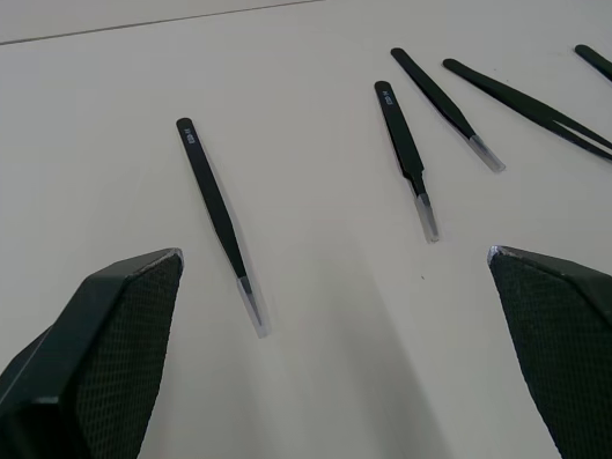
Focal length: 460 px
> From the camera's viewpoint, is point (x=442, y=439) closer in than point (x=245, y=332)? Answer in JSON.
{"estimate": true}
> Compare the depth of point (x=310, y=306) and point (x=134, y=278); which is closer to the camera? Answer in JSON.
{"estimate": "point (x=134, y=278)"}
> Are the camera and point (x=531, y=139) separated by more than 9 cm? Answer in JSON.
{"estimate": true}
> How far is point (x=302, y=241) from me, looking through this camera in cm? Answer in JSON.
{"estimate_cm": 17.3}
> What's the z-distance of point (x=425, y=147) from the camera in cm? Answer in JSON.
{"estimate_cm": 20.6}
